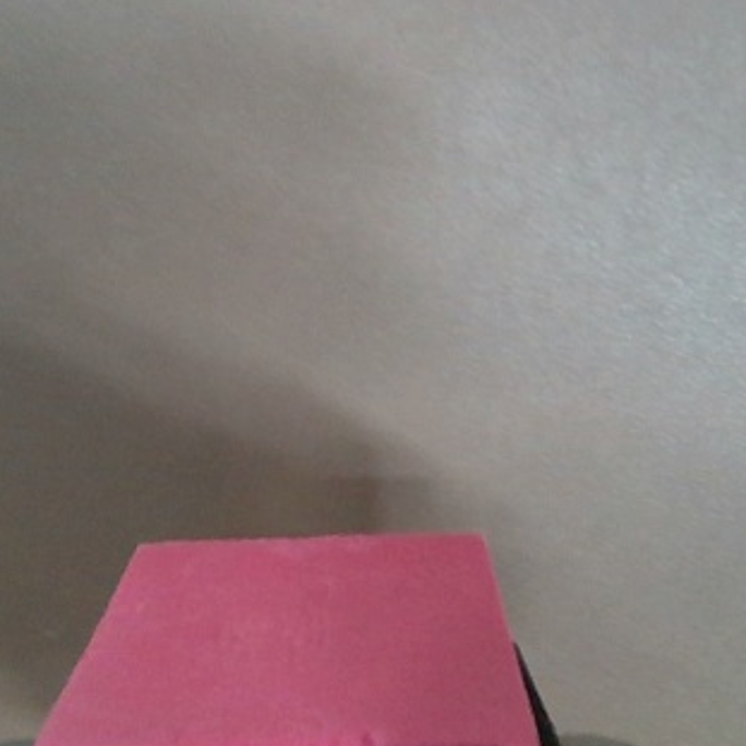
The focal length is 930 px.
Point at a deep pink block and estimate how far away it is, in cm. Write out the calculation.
Location: (289, 725)
Endpoints: (46, 723), (533, 723)
Apparent size = 533 − 46 = 487 px
Real size ≈ 5.8 cm
Distance = focal length × real size ÷ apparent size = 930 × 5.8 ÷ 487 = 11.1 cm
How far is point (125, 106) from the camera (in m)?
0.17
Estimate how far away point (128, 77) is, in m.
0.17
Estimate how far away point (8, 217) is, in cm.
17.5
